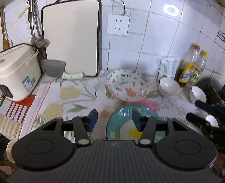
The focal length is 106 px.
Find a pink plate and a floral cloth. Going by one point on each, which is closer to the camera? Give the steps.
Pink plate: at (127, 85), depth ~ 49.5 cm
Floral cloth: at (70, 98), depth ~ 41.6 cm
Compare the depths: 41.6 < 49.5
Closer to the camera: floral cloth
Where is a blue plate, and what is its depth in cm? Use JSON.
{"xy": [123, 119], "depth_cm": 34.8}
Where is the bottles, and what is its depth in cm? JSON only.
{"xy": [189, 68], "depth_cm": 44.7}
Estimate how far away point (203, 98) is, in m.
0.42
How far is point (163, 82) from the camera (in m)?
0.48
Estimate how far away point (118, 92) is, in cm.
46.2
